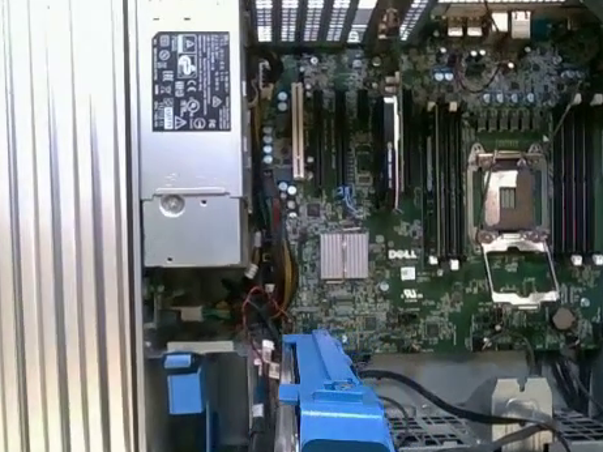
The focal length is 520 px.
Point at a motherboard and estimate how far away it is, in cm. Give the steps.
Location: (431, 171)
Edge pixels: (424, 42), (432, 349)
Size in the image = sqrt((432 - 424)^2 + (349 - 42)^2) = 307 px
Physical size ≈ 29.4 cm
Distance = focal length * physical size / size in the image = 520 * 29.4 / 307 = 49.8 cm
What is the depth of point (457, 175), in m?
0.490
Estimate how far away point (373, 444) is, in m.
0.099
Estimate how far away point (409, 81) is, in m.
0.491
